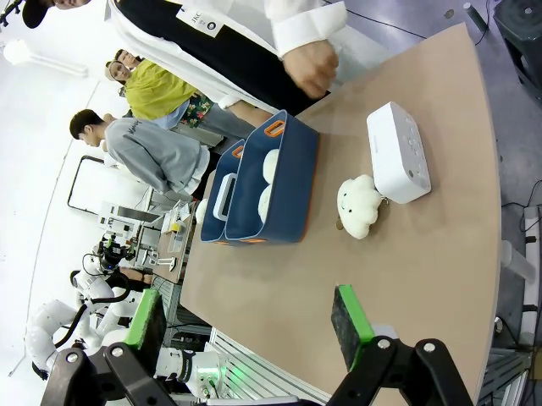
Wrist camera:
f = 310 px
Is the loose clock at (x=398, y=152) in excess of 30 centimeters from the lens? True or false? True.
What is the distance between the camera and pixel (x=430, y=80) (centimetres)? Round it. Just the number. 42
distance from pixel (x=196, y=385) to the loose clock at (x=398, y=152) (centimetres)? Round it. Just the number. 103
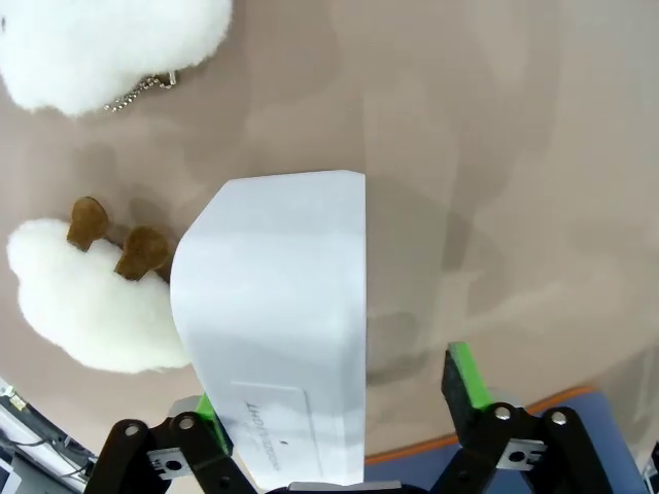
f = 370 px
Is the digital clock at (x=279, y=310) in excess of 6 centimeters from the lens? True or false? True.
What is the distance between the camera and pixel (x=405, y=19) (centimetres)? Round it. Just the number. 10
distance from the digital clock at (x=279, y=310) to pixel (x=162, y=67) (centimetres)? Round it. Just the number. 7
